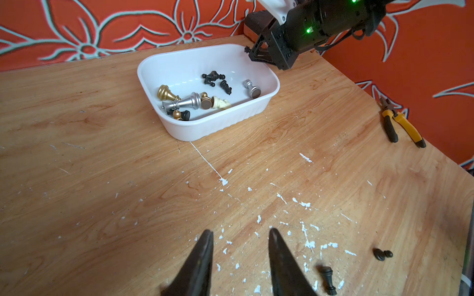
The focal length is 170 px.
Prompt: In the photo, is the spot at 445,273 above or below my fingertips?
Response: Below

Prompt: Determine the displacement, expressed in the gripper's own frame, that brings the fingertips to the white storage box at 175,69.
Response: 0.129 meters left, 0.061 meters up and 0.298 meters forward

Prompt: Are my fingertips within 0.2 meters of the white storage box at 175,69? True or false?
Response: False

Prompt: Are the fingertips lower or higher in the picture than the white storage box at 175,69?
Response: Lower

